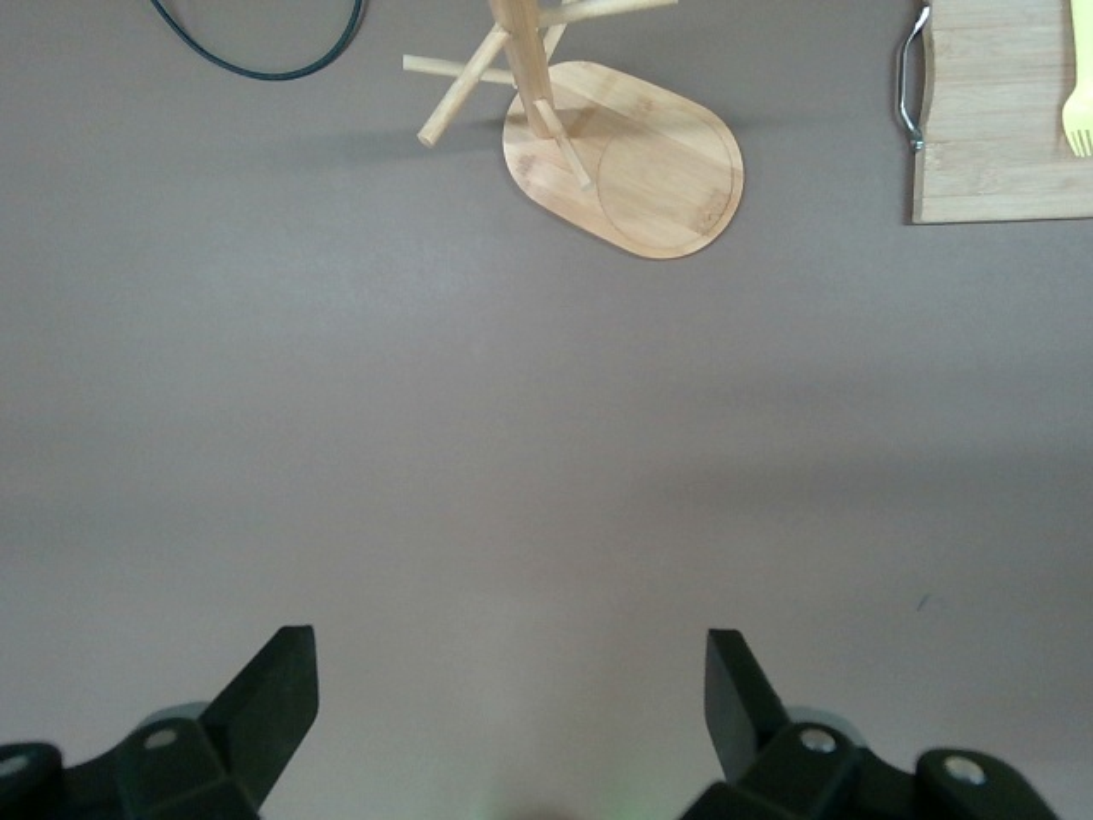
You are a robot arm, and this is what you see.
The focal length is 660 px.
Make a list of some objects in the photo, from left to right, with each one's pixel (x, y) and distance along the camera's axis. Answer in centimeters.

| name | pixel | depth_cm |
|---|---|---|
| wooden mug tree | [632, 163] | 58.0 |
| wooden cutting board | [999, 74] | 54.8 |

